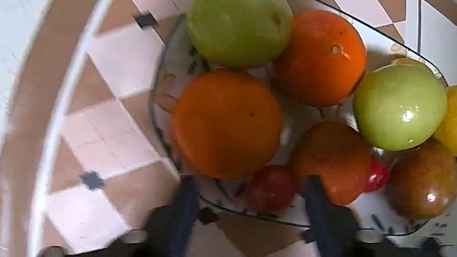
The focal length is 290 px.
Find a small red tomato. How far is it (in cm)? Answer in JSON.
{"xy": [271, 189], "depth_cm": 16.0}
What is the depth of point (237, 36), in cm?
13.9
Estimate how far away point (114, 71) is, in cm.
18.3
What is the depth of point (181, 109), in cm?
14.8
